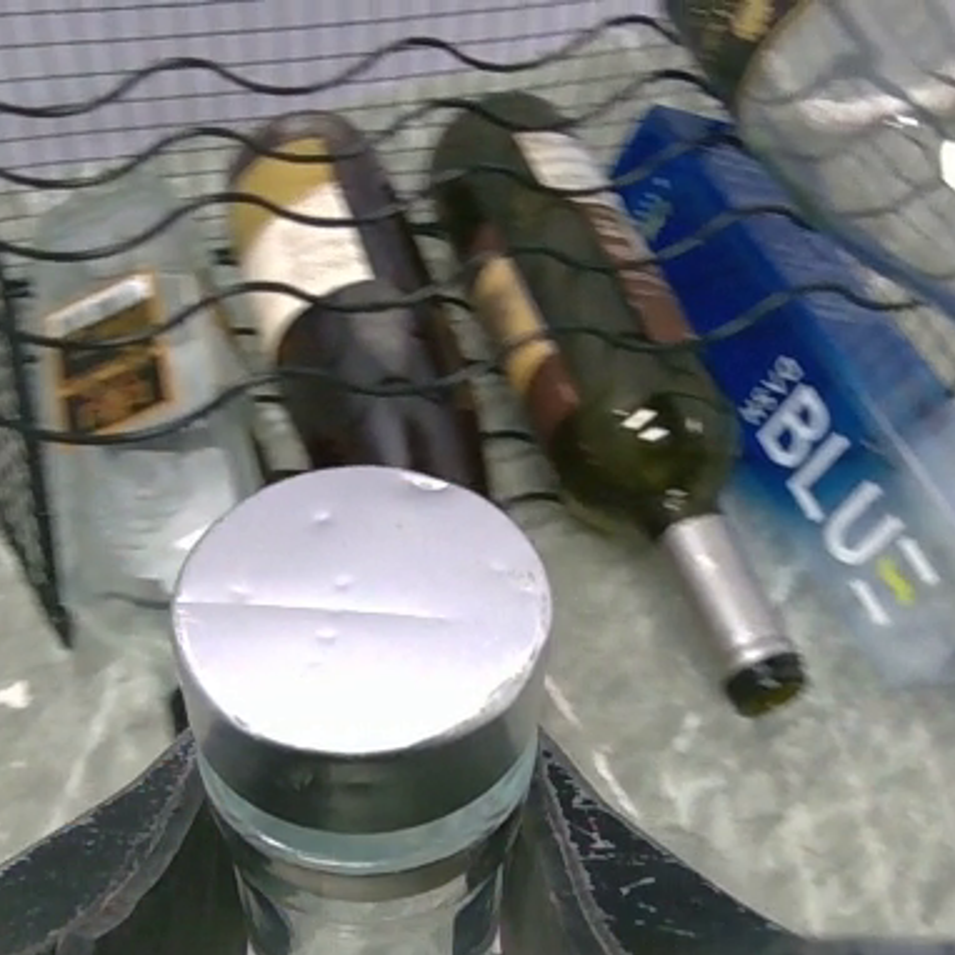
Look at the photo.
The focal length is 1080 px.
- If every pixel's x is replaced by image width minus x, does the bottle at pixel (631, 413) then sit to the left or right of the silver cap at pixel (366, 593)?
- left
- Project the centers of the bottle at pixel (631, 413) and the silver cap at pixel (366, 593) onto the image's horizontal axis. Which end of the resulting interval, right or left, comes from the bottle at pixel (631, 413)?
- right
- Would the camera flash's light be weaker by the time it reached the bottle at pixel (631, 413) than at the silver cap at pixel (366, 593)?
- yes
